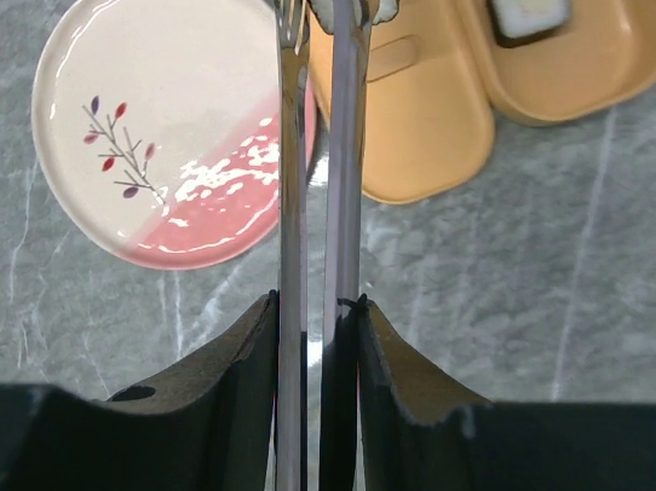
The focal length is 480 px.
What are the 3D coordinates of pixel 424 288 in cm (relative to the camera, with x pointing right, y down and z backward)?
(6.8, 3.0, -33.4)

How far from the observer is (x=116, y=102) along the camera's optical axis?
0.34m

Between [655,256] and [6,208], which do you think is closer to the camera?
[655,256]

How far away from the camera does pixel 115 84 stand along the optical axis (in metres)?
0.34

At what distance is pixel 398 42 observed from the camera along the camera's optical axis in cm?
30.9

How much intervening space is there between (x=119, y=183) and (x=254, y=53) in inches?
5.37

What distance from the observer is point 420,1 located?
305 mm

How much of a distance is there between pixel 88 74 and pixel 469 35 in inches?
10.45

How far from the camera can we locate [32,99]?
1.133ft

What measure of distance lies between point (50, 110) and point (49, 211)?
0.250 feet

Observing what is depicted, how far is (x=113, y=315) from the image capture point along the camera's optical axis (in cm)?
37.3

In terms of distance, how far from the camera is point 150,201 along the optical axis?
34.9 centimetres

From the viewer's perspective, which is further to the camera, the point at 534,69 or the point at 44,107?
the point at 44,107

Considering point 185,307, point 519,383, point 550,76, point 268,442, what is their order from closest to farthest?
point 268,442, point 550,76, point 519,383, point 185,307

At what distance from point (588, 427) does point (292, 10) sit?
174 mm

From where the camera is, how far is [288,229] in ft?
0.48

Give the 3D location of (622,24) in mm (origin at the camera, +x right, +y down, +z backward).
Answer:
(183, -137, -288)

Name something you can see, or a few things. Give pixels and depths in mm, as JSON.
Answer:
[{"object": "cream-and-pink plate", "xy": [160, 79], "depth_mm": 337}, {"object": "flat oval lid", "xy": [420, 103], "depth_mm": 313}]
